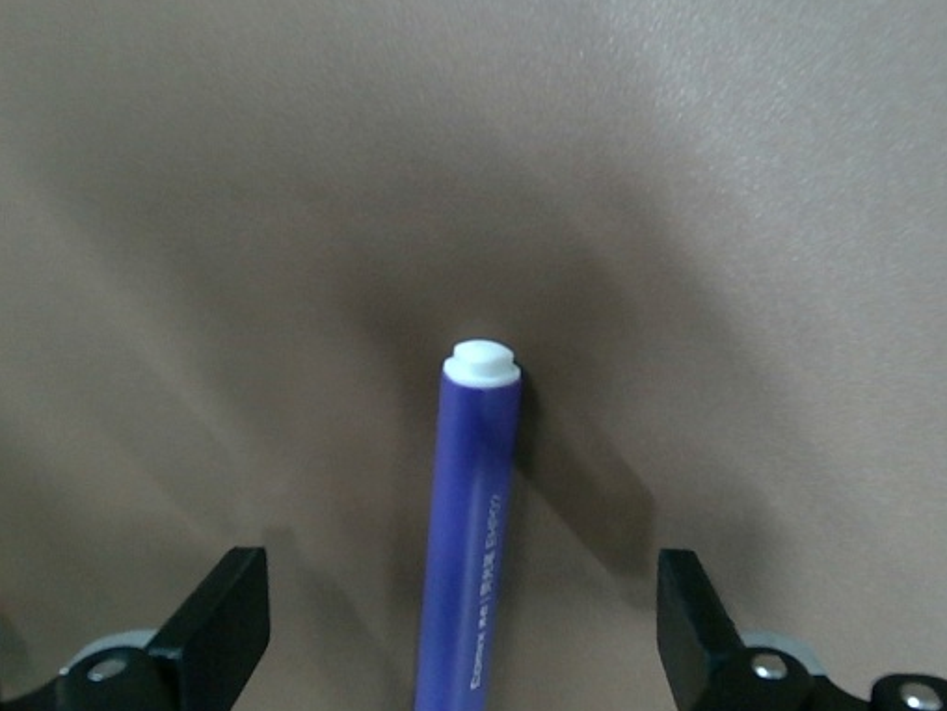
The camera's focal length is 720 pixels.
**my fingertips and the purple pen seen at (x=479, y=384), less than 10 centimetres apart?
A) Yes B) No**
A

